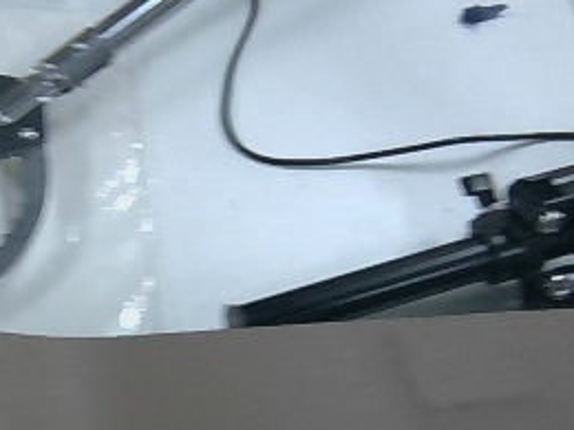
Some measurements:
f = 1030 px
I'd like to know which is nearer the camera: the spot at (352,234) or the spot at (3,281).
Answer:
the spot at (3,281)
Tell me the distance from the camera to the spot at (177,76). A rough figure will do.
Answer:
53 centimetres
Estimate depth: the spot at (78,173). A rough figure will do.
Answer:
47 centimetres
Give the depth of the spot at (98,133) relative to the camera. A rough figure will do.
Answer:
49 centimetres
